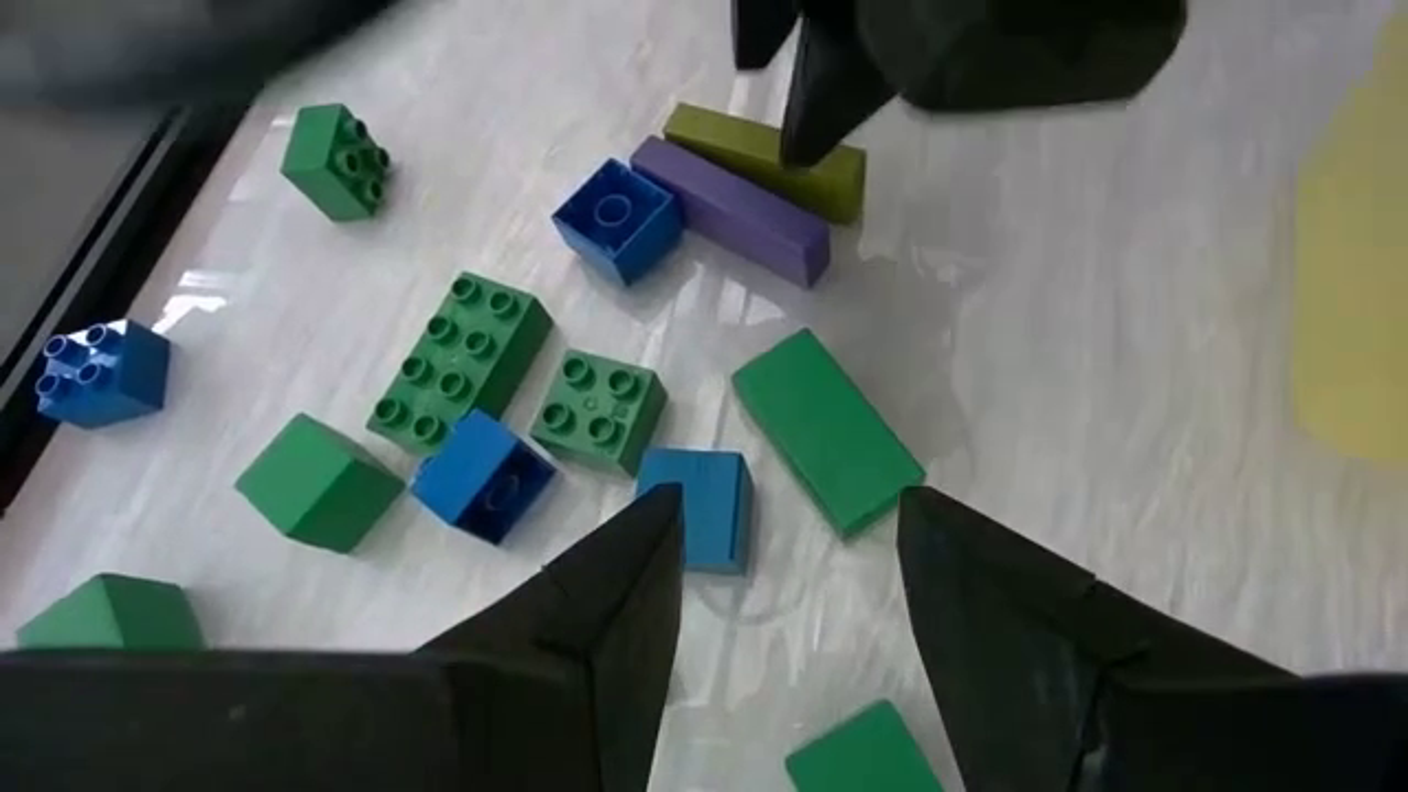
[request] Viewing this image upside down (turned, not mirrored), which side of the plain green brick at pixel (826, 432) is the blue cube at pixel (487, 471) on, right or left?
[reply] right
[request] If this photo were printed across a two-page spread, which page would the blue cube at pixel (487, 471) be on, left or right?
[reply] left
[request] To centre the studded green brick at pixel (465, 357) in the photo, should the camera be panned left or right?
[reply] left
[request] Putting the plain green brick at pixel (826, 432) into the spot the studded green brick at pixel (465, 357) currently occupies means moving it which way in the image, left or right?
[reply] left
